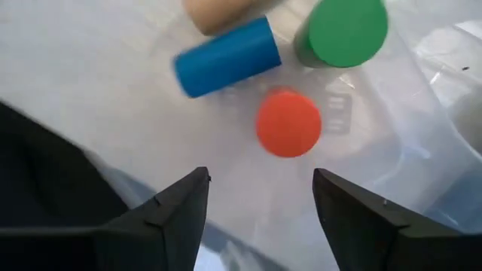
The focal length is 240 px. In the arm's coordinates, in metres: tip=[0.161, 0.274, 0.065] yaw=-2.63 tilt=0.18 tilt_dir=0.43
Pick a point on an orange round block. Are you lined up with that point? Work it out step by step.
Orange round block: pixel (288, 123)
Where the gripper would land: (273, 127)
Offset right in the image ≈ 0.009 m
Offset up in the image ≈ 0.025 m
Image right, in the arm's axes = (cos(yaw), sin(yaw)) = (cos(-2.63), sin(-2.63)) = (-0.872, -0.490)
Image up, in the arm's axes = (-sin(yaw), cos(yaw)) = (0.490, -0.872)
Move = offset right · image right + offset up · image up = 0.009 · (-0.872, -0.490) + 0.025 · (0.490, -0.872) = (0.004, -0.026) m
New position = tip + move = (0.161, 0.274) + (0.004, -0.026) = (0.165, 0.248) m
Distance to move = √(0.004² + (-0.026)²) = 0.026 m
Lined up (within 0.02 m)? 0.026 ≥ 0.02, so no
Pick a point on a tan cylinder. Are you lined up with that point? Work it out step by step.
Tan cylinder: pixel (215, 14)
Where the gripper would land: (273, 127)
Offset right in the image ≈ -0.033 m
Offset up in the image ≈ 0.071 m
Image right, in the arm's axes = (cos(yaw), sin(yaw)) = (cos(-2.63), sin(-2.63)) = (-0.872, -0.490)
Image up, in the arm's axes = (-sin(yaw), cos(yaw)) = (0.490, -0.872)
Move = offset right · image right + offset up · image up = -0.033 · (-0.872, -0.490) + 0.071 · (0.490, -0.872) = (0.064, -0.046) m
New position = tip + move = (0.161, 0.274) + (0.064, -0.046) = (0.225, 0.228) m
Distance to move = √(0.064² + (-0.046)²) = 0.079 m
Lined up (within 0.02 m)? 0.079 ≥ 0.02, so no
